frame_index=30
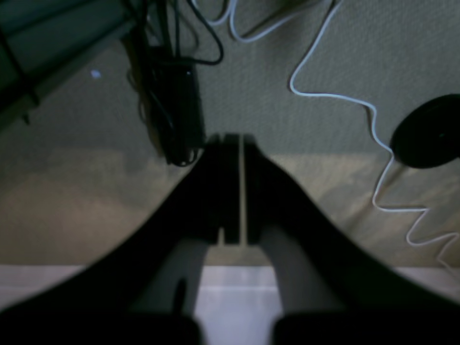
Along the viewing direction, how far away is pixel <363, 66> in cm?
30 cm

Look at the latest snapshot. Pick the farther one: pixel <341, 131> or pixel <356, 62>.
pixel <341, 131>

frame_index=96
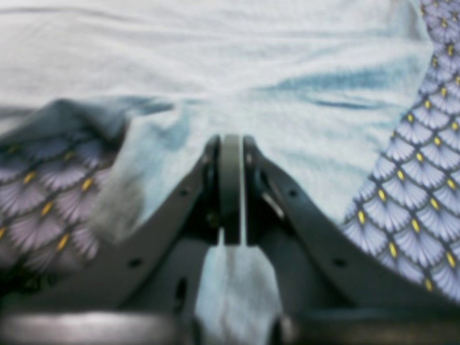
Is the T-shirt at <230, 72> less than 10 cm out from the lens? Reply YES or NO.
NO

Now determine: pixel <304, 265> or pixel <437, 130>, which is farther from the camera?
pixel <437, 130>

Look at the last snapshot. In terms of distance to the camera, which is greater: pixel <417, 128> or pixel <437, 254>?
pixel <417, 128>

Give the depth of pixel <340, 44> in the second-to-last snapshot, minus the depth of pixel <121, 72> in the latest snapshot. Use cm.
4 cm

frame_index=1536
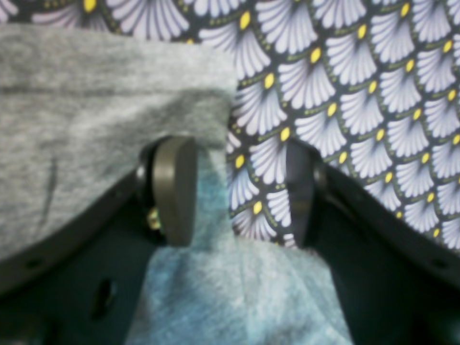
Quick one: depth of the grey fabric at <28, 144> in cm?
10 cm

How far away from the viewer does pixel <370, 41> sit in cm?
13 cm

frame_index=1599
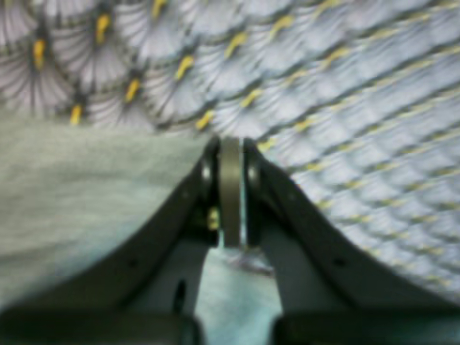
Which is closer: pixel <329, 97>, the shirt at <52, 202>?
the shirt at <52, 202>

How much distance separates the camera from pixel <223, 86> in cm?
14 cm

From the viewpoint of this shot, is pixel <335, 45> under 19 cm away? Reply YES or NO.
YES

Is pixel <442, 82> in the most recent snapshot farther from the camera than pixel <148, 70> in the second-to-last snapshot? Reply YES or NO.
YES

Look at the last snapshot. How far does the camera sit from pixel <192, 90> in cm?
13 cm

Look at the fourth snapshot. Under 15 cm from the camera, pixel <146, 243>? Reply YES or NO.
YES

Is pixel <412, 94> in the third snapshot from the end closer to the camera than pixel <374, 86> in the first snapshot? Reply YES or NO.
YES

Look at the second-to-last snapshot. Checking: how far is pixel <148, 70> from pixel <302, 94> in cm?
7 cm

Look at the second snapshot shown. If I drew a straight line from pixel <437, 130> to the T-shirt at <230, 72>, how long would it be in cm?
19 cm

